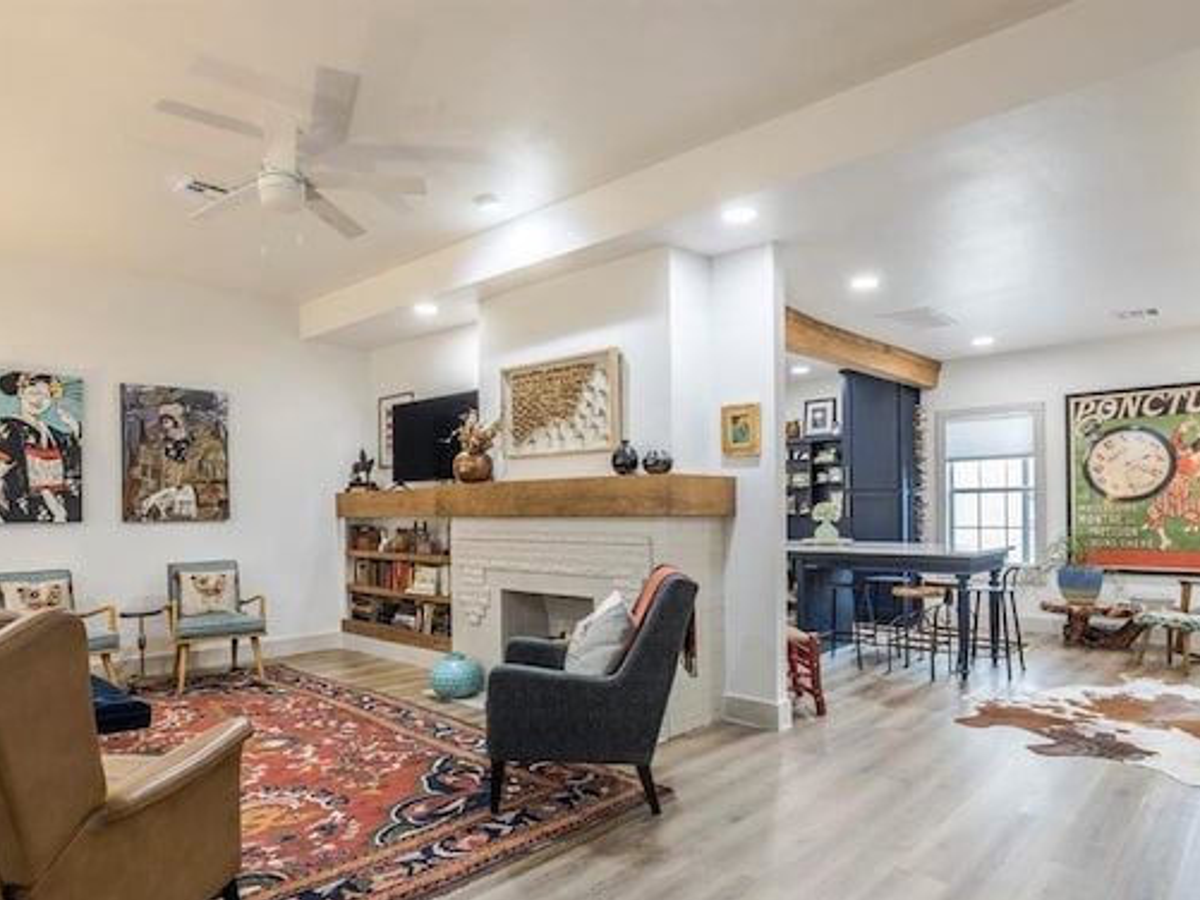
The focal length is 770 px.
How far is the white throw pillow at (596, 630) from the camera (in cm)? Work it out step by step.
Opposite edges: (620, 591), (578, 675)
Physical size ≈ 38.4 cm
Size in the image = √((620 - 578)² + (675 - 591)²) = 94 px
Depth = focal length × physical size / size in the image = 770 × 38.4 / 94 = 314.6 cm
